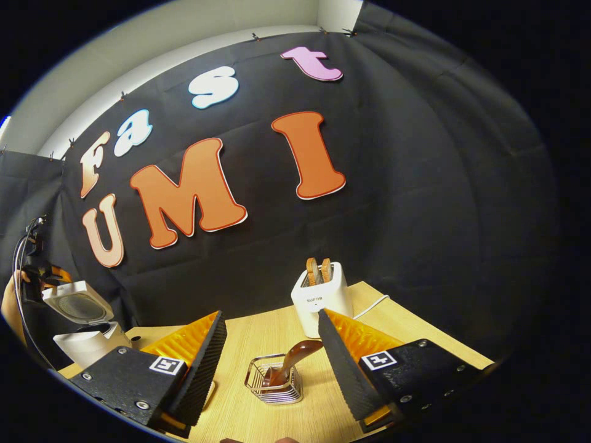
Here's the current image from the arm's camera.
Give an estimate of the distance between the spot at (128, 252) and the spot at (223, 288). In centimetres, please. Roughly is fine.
Somewhere around 39 centimetres.
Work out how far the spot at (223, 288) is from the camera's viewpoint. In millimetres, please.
The spot at (223, 288) sits about 583 millimetres away.
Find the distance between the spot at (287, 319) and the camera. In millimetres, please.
About 548 millimetres from the camera.
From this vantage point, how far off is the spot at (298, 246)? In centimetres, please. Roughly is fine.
Its depth is about 58 centimetres.
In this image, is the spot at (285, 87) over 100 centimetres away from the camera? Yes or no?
No.
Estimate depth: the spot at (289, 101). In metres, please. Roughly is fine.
Approximately 0.54 metres.
